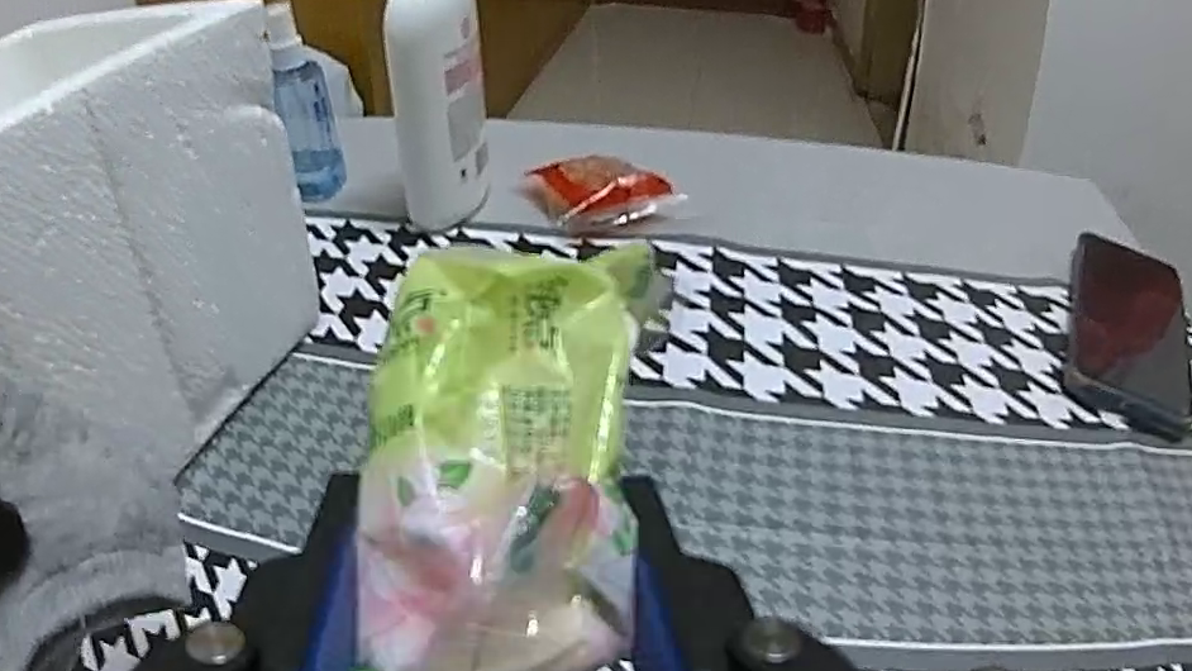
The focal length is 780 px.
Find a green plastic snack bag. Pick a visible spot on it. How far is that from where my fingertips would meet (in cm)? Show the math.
Where the fingertips would meet: at (496, 508), depth ≈ 12.9 cm
Green plastic snack bag: at (491, 527), depth ≈ 9.4 cm
Forward = object depth − fingertip depth = 9.4 − 12.9 = -3.5 cm
Right of the fingertips ≈ -0.1 cm
Down from the fingertips ≈ -0.7 cm
Total distance = √(forward² + right² + down²) = √((-3.5)² + (-0.1)² + (-0.7)²) = 3.6 cm
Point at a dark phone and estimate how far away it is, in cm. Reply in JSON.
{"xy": [1131, 338], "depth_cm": 29.7}
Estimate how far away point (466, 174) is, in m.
0.44
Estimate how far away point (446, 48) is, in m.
0.39
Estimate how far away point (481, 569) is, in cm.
9.2
